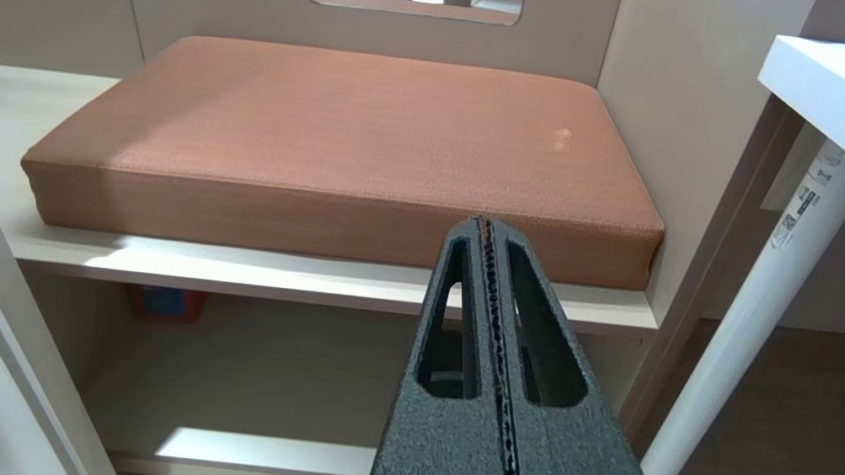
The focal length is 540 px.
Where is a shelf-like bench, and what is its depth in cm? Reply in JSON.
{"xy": [294, 276], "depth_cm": 56.6}
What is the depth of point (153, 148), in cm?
55.8
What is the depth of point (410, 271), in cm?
59.0
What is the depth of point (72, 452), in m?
0.602
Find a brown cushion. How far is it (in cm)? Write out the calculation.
Pixel: (344, 129)
Edge pixels: (61, 123), (645, 188)
Size in pixels = √((645 − 61)² + (188 − 123)²) = 588 px
Actual size ≈ 64.9 cm
Distance = focal length × actual size / size in pixels = 540 × 64.9 / 588 = 59.6 cm
